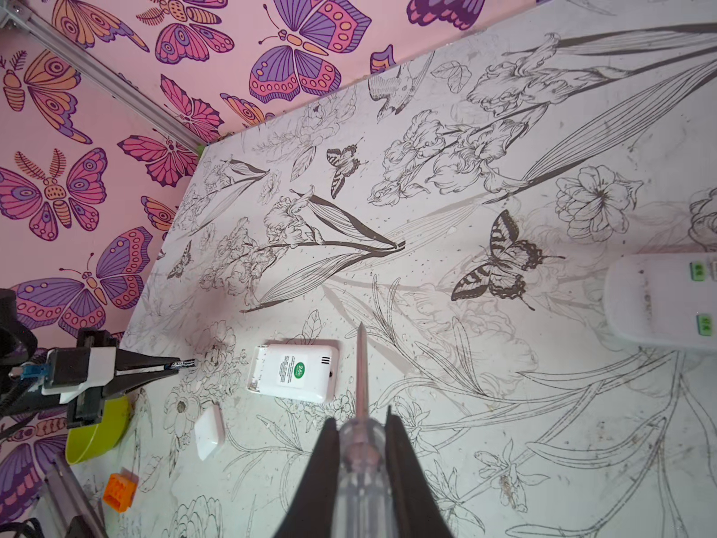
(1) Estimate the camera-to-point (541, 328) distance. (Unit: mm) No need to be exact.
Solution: 232 millimetres.
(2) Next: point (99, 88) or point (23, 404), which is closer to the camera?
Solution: Point (23, 404).
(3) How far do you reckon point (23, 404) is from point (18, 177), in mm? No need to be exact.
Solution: 496 millimetres.
